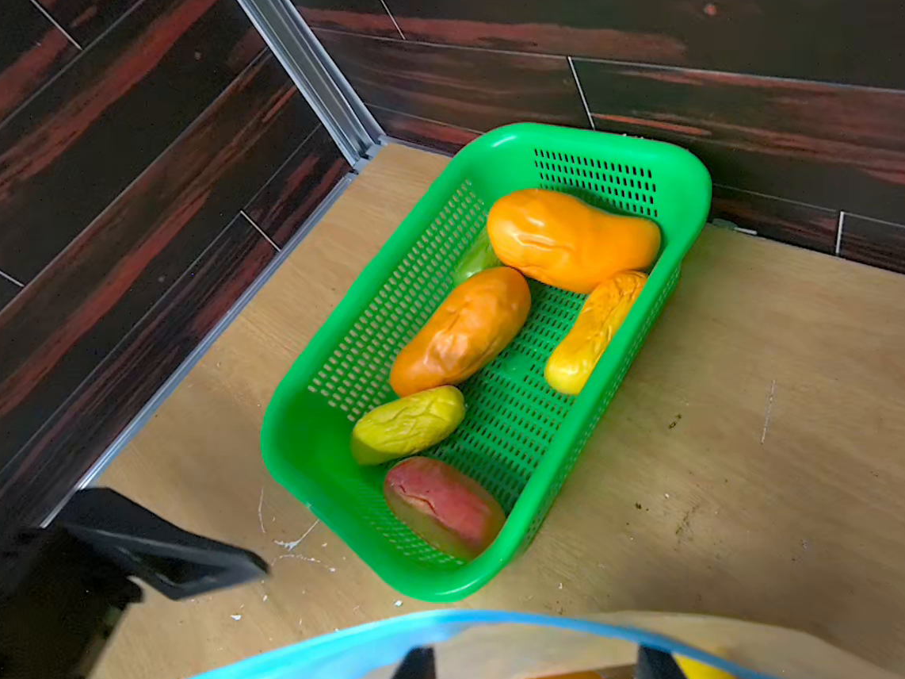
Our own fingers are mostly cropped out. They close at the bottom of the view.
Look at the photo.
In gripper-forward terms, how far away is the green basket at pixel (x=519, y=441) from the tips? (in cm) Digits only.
32
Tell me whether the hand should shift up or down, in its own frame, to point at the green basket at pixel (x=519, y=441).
down
